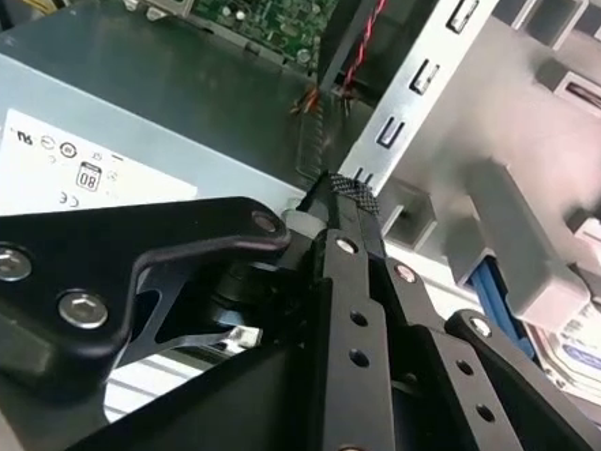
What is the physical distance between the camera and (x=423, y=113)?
0.606 feet

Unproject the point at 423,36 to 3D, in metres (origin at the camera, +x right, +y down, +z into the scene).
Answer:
(0.039, -0.060, 0.172)

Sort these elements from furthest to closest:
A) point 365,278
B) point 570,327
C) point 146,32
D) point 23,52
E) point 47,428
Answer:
point 570,327, point 146,32, point 23,52, point 365,278, point 47,428

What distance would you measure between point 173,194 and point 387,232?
0.180m

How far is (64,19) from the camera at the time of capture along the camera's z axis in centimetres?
24.6

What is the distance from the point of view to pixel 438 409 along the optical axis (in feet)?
0.291

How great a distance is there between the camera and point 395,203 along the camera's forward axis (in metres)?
0.354

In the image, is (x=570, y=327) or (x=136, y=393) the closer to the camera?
(x=570, y=327)

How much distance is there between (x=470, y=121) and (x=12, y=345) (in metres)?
0.338

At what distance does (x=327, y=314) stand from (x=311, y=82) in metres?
0.263

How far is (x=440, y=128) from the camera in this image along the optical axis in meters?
0.363

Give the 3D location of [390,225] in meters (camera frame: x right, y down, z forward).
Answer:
(0.060, 0.000, 0.359)

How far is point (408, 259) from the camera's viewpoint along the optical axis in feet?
1.377

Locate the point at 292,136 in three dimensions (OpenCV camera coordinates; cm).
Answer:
(-0.4, -4.2, 25.6)

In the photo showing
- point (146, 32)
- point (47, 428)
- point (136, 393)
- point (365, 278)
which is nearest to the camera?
point (47, 428)

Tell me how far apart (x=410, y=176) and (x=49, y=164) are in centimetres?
24.3

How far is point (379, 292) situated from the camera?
12.4cm

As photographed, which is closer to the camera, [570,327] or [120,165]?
[120,165]

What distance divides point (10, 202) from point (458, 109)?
269mm

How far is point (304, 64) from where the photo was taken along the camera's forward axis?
1.094 ft

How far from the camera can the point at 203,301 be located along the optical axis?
11.0 cm

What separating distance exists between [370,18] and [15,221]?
0.134 meters

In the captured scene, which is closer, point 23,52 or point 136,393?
point 23,52
